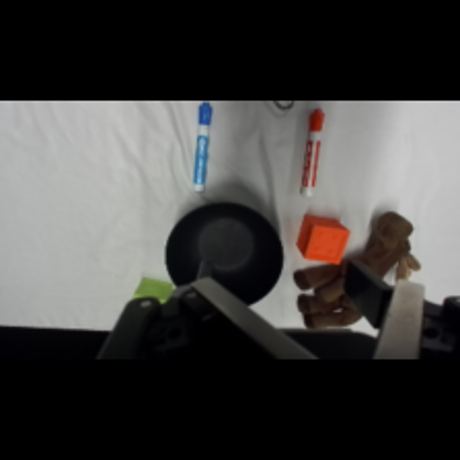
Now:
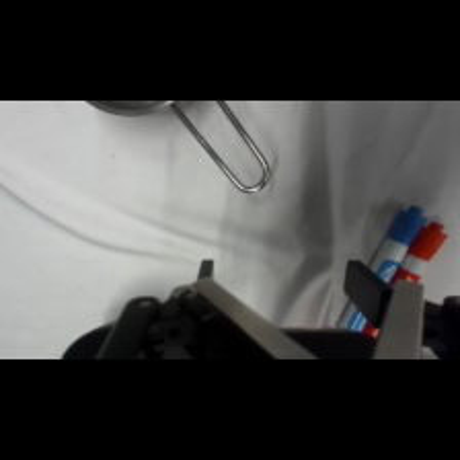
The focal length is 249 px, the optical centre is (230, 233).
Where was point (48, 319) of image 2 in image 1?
[141, 221]
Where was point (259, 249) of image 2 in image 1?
[287, 153]
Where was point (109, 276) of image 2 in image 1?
[188, 183]
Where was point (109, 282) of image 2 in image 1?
[188, 187]
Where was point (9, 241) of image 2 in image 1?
[106, 167]
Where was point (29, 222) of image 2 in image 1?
[124, 151]
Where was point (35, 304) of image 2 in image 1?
[131, 212]
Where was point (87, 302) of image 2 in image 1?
[171, 204]
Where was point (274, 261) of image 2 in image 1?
[295, 160]
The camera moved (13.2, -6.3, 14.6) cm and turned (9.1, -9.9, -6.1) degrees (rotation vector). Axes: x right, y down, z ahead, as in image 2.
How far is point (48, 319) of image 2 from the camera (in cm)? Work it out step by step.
Same point in image 1: (141, 221)
Lens distortion: small
With the camera's turn undone = (141, 221) rotated by (-9.1, 9.9, 6.1) degrees = (187, 254)
Parallax in x = 187 - 48 = 139 px
Pixels from centre = 187 - 230 = -43 px
Depth = (focal length * move right - pixels from centre * move ahead) / parallax = (249 * 13.2 - (-43) * 14.6) / 139 = (3286.8 - (-627.8)) / 139 = 3914.6 / 139 = 28.2 cm
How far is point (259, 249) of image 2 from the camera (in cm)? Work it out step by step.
Same point in image 1: (287, 153)
Lens distortion: small
With the camera's turn undone = (287, 153) rotated by (-9.1, 9.9, 6.1) degrees = (338, 200)
Parallax in x = 338 - 259 = 79 px
Pixels from centre = 338 - 230 = 108 px
Depth = (focal length * move right - pixels from centre * move ahead) / parallax = (249 * 13.2 - 108 * 14.6) / 79 = (3286.8 - 1576.8) / 79 = 1710 / 79 = 21.6 cm
